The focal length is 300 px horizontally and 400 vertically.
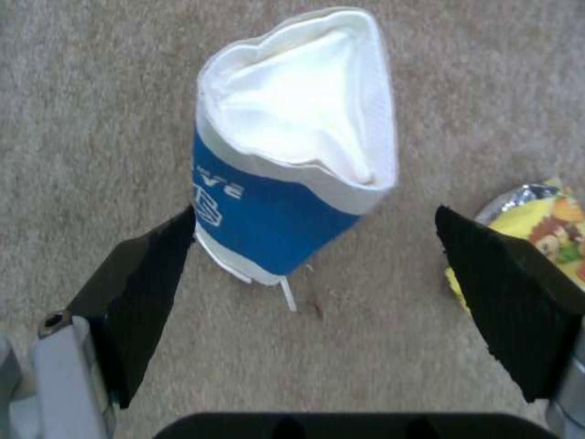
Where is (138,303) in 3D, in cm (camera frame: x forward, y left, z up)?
(8.2, 4.3, -1.7)

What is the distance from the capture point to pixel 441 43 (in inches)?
7.69

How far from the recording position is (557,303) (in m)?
0.070

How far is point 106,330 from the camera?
0.071m

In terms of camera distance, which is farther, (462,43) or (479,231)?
(462,43)

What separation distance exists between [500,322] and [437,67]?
149 millimetres

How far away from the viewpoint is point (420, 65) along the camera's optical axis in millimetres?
194

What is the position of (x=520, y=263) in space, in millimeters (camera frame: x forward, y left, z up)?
(82, -64, -9)

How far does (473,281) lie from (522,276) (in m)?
0.020

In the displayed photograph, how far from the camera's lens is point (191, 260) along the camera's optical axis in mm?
174

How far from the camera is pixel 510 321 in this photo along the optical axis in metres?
0.084

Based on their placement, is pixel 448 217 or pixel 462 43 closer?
pixel 448 217

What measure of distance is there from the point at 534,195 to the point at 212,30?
0.703 feet

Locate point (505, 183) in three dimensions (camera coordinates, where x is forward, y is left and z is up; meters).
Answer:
(0.193, -0.141, 0.018)

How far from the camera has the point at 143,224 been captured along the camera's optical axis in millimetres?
174

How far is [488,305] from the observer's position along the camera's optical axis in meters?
0.092

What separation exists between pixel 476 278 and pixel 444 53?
0.471 ft

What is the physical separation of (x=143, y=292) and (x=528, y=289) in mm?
106

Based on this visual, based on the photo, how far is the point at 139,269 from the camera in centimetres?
8.3

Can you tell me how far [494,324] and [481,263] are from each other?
0.015 meters
